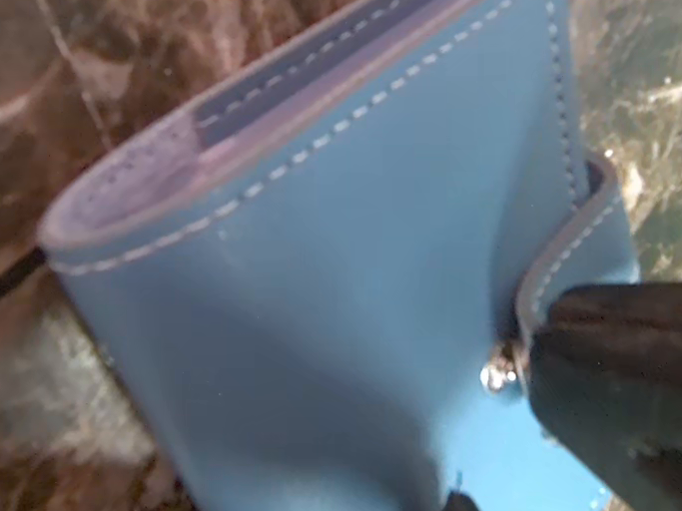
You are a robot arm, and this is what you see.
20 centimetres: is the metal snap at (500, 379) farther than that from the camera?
Nope
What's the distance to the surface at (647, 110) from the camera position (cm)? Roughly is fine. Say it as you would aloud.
Fourteen centimetres
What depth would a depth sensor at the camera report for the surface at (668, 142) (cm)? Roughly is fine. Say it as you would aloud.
Fifteen centimetres
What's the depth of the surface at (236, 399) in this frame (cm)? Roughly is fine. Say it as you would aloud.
Seven centimetres
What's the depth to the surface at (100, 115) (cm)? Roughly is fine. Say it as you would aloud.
Seven centimetres
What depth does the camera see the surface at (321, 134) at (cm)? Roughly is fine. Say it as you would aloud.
Seven centimetres
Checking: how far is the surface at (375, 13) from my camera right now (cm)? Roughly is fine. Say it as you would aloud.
Nine centimetres
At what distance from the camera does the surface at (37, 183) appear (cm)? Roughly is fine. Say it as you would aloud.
Seven centimetres
